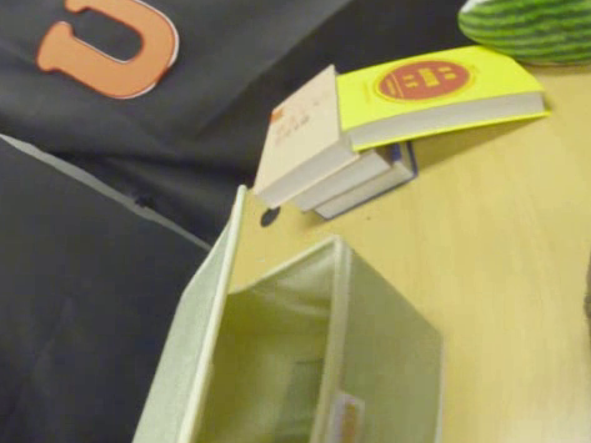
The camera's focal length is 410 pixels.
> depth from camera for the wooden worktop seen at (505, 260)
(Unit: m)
From the viewpoint of this photo, the wooden worktop seen at (505, 260) is 0.374 meters away.
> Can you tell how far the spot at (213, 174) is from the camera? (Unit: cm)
From where the picture was taken, the spot at (213, 174) is about 102.7 centimeters away.
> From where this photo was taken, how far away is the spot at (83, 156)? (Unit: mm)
The camera sees the spot at (83, 156) at a depth of 1018 millimeters.
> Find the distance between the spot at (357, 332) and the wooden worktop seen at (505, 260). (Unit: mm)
distance from the spot at (357, 332) to the wooden worktop seen at (505, 260) is roughly 211 millimeters
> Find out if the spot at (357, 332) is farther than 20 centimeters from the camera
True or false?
True.
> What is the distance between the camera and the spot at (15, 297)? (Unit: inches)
The camera is separated from the spot at (15, 297) by 32.7 inches.
